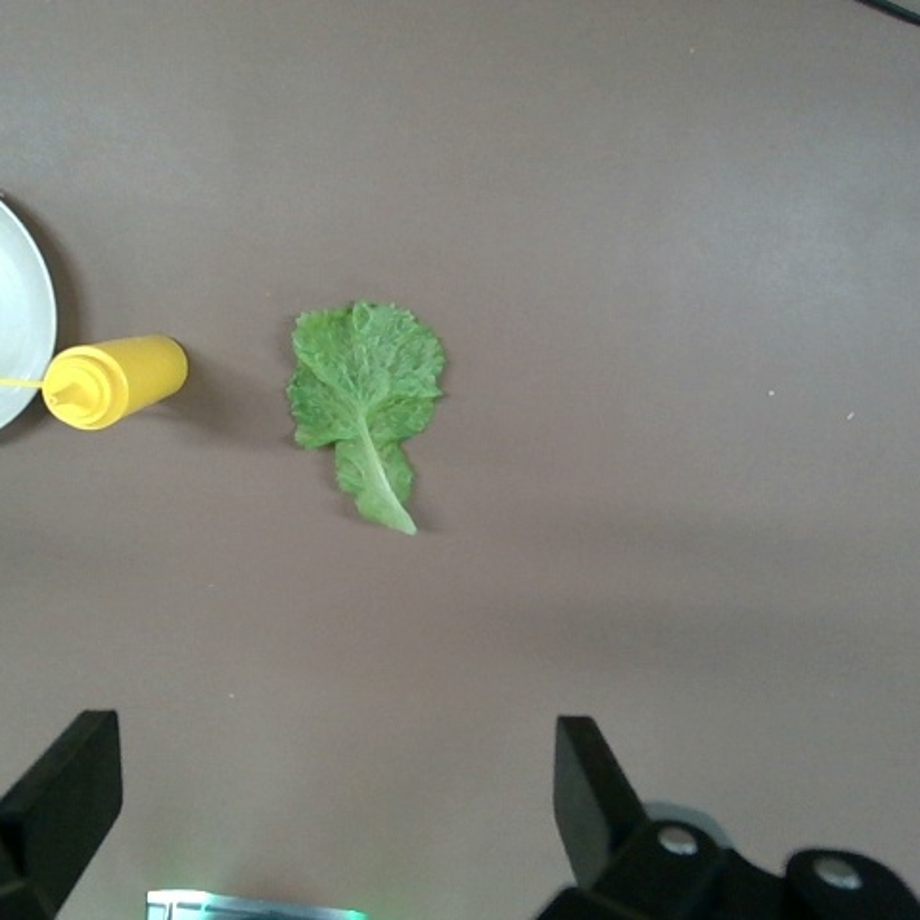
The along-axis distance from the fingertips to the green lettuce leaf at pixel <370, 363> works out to 38.7 cm.
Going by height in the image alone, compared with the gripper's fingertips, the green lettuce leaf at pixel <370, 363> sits higher.
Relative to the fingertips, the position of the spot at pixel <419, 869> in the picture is lower.
